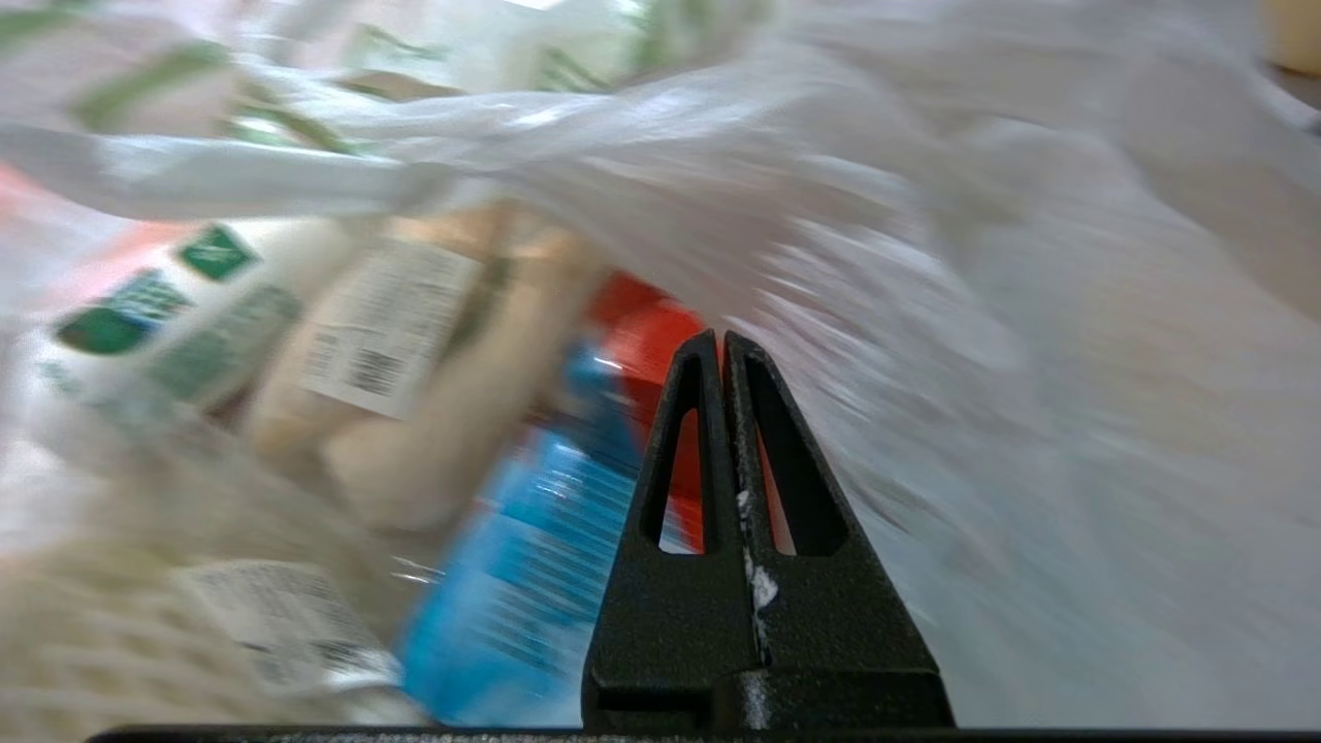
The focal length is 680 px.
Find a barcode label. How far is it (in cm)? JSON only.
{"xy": [433, 341], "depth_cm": 22.3}
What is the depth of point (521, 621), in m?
0.15
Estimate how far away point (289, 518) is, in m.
0.21
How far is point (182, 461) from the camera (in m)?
0.22
